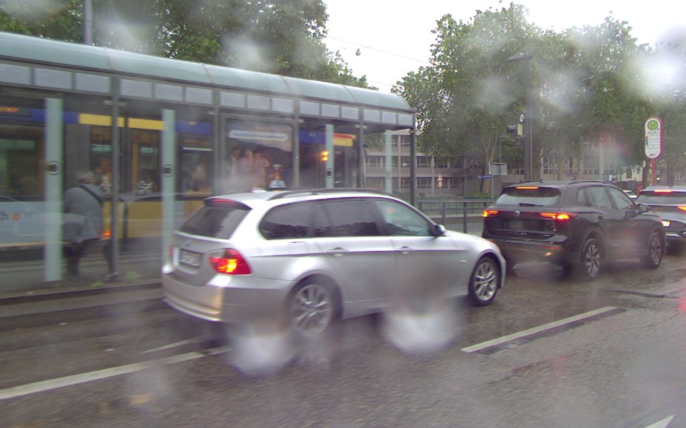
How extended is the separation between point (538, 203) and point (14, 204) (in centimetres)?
852

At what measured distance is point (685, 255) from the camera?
12.0 m

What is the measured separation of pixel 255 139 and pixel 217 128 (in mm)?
620

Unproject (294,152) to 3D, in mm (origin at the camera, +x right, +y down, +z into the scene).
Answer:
(-786, -951, 8114)

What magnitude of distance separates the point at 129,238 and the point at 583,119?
50962 millimetres

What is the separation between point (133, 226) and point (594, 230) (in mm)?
8133

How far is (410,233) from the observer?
588cm

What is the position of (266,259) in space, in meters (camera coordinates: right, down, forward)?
(-0.70, 0.39, 4.68)

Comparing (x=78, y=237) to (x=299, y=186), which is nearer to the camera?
(x=78, y=237)

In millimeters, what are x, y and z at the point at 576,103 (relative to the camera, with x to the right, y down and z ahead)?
(24024, -10987, 52351)

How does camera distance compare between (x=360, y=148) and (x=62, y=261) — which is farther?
(x=360, y=148)

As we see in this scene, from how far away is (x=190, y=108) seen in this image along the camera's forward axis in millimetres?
8720

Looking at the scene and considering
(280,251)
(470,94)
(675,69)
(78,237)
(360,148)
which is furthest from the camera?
(675,69)

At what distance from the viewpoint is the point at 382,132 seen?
9.43m

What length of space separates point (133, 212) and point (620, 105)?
175 ft

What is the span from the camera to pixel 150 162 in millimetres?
9496

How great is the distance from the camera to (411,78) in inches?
2091

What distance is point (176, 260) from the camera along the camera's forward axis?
5.04 meters

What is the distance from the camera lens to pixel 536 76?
5277 cm

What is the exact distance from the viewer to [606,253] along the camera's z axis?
8.86 m

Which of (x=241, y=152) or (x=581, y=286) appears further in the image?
(x=581, y=286)

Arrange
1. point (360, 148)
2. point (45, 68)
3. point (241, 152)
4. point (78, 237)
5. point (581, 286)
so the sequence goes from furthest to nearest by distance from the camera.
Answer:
point (360, 148) > point (581, 286) > point (241, 152) > point (78, 237) > point (45, 68)

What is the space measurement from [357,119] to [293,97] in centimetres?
135
